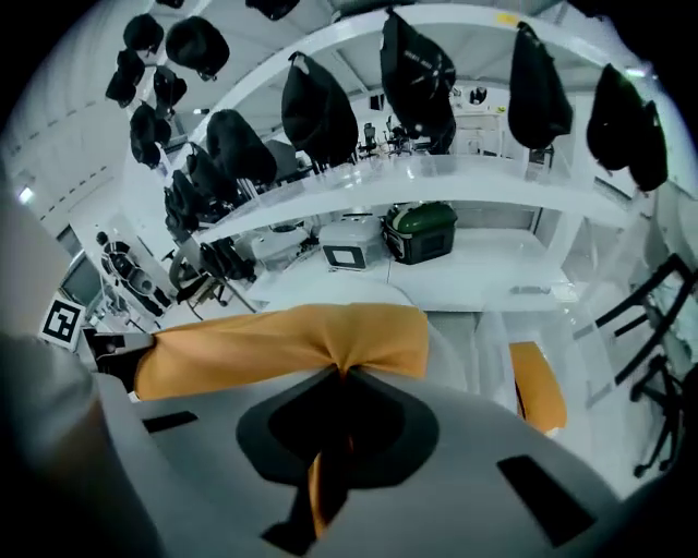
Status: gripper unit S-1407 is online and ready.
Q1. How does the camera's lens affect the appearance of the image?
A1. The wide-angle lens makes straight edges look curved and leaves the corners of the image dark.

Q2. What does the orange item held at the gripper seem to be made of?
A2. It seems to be made of fabric.

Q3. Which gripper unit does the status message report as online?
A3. The status message reports that gripper unit S-1407 is online.

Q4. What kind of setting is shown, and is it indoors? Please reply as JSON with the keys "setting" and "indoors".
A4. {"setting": "room with white shelving and hanging black caps", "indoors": true}

Q5. Find which of point (242, 298) and point (477, 211) lies farther from the camera.
A5. point (242, 298)

Q6. Looking at this photo, what's the depth of the green-lidded box at (420, 232) (inches)?
A6. 25.7 inches

